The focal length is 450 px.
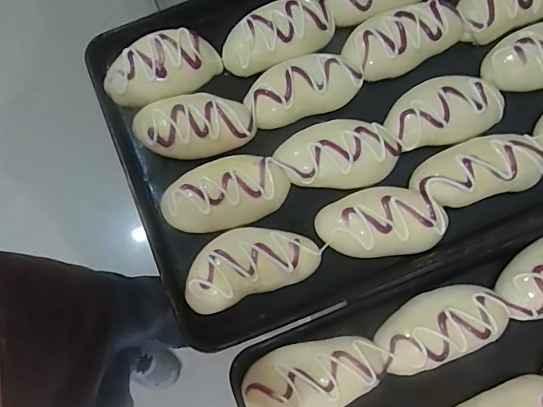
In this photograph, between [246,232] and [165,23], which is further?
[165,23]

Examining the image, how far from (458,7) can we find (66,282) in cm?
61.1

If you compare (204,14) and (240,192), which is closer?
(240,192)

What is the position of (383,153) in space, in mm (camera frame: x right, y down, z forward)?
(124, -56, 510)

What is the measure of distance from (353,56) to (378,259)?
241mm

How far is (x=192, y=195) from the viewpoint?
0.488 metres

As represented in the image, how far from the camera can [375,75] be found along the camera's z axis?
1.798ft

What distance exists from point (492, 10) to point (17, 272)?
2.148 ft

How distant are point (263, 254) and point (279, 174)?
3.68 inches

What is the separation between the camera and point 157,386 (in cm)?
119.4

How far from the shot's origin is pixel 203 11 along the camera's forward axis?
0.570 m

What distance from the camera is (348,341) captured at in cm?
46.9

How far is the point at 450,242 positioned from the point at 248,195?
0.756 ft

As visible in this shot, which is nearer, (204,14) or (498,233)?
(498,233)

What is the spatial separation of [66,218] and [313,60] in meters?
1.685

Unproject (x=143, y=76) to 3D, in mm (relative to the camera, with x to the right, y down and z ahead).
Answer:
(-148, -147, 520)

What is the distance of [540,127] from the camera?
1.780ft

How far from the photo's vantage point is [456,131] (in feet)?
1.710

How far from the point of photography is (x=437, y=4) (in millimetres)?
549

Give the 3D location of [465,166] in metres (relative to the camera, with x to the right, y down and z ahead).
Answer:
(0.211, -0.041, 0.503)

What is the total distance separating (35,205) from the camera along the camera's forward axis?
1900 mm

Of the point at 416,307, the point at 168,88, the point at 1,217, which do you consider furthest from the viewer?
the point at 1,217

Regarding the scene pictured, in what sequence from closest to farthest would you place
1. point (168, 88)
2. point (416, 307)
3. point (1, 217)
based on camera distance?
point (416, 307) < point (168, 88) < point (1, 217)
